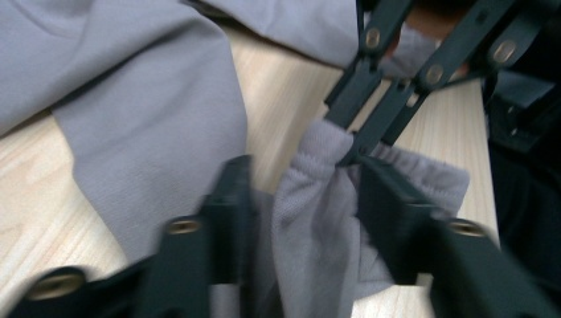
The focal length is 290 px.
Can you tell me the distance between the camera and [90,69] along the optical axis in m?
0.169

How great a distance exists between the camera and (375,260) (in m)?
0.134

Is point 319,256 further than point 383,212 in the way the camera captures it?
Yes

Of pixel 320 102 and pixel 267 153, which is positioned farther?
pixel 320 102

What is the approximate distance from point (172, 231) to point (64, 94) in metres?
0.155

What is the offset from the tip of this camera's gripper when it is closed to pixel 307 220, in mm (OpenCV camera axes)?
(2, 19, 10)

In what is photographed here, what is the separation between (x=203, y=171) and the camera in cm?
15.2

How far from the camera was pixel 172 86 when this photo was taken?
183mm

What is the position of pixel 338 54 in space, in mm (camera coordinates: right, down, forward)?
(48, -87, 239)

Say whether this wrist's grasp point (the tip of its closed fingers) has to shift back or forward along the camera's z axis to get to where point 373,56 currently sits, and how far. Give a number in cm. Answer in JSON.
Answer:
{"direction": "back", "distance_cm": 1.8}

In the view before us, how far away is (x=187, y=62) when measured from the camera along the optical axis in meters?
0.195

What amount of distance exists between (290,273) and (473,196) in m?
0.142

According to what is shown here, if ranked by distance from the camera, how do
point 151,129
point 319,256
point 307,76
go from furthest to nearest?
point 307,76 > point 151,129 > point 319,256

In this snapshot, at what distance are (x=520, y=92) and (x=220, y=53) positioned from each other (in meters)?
1.701

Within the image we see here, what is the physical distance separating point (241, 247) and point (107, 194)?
0.085 meters

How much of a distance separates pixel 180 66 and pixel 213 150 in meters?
0.071

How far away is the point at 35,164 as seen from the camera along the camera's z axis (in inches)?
5.95

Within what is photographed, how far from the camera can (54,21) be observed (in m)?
0.214

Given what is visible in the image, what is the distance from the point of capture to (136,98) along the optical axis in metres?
0.175

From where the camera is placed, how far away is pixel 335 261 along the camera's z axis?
122 mm

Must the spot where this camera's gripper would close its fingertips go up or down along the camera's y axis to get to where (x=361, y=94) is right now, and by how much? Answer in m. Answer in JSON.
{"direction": "up", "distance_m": 0.029}

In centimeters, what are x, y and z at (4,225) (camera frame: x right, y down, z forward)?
(-12.8, 3.1, 13.3)

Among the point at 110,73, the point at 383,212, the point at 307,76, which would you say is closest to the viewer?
the point at 383,212

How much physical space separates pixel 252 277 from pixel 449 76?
10.7cm

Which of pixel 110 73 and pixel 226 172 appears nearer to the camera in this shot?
pixel 226 172

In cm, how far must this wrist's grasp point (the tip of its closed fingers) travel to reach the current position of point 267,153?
6.8

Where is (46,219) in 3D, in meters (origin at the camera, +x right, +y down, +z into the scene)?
(-0.112, 0.029, 0.137)
